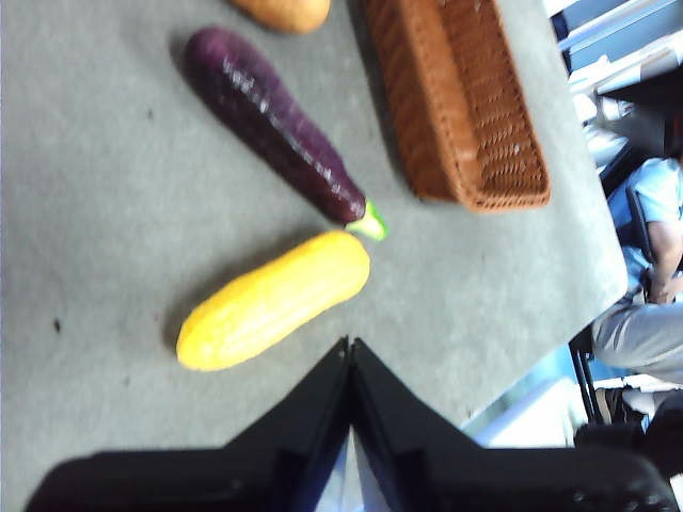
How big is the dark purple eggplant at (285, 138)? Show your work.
Actual size ~ 17.7 cm
Endpoints: (194, 34), (372, 237)
Size in the image = sqrt((372 - 194)**2 + (237 - 34)**2) = 270 px
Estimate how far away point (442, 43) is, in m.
0.513
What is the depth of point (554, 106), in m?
0.792
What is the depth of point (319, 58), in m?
0.379
